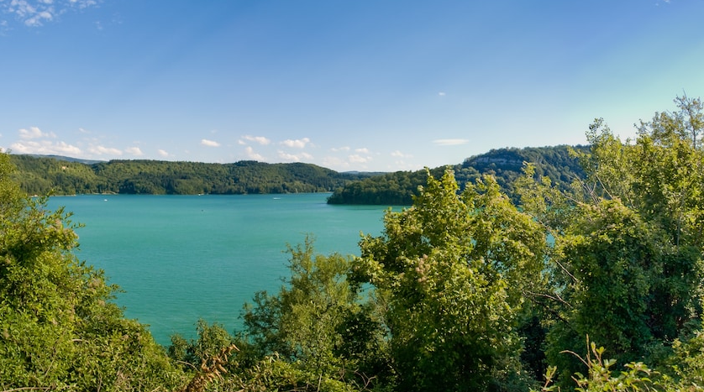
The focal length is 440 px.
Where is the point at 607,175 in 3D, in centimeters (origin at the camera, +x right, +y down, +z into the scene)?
(1087, -86, 1949)

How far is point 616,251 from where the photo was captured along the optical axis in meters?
10.3

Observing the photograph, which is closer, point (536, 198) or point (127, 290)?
point (536, 198)

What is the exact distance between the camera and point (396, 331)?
1169 cm

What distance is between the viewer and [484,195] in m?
12.8

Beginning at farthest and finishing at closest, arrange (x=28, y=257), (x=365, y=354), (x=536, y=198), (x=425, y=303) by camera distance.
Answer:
(x=536, y=198) → (x=365, y=354) → (x=425, y=303) → (x=28, y=257)

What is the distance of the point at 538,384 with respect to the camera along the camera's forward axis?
1025cm

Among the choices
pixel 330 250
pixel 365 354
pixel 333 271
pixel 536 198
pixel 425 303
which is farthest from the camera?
pixel 330 250

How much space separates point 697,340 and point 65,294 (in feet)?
36.6

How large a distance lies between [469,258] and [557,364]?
123 inches

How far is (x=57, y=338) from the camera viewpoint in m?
7.27

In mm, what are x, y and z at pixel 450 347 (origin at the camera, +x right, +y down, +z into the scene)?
(2141, 3305, 9834)

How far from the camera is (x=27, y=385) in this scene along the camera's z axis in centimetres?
642

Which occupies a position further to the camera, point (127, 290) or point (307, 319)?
point (127, 290)

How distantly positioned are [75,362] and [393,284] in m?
7.09

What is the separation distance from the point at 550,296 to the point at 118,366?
11.7 meters

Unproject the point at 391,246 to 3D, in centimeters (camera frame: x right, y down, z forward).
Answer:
(114, 149, 1319)

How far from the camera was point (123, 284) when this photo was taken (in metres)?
35.1

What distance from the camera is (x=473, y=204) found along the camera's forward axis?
508 inches

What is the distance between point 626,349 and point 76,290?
1208cm

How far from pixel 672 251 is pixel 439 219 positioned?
527 centimetres

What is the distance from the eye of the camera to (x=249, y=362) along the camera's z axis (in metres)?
11.3

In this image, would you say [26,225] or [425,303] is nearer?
[26,225]
